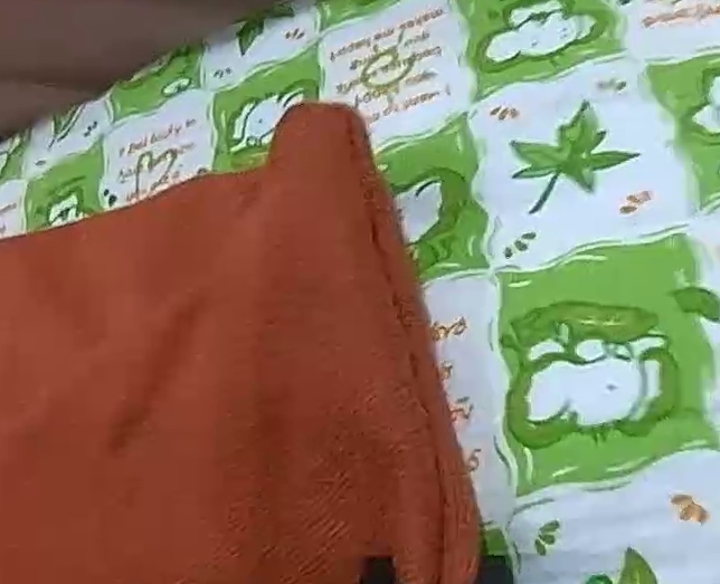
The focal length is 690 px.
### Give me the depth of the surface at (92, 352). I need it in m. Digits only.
0.162

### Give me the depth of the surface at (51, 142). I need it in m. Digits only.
0.227

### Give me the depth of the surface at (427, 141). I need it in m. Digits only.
0.158

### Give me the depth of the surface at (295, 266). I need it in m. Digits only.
0.136

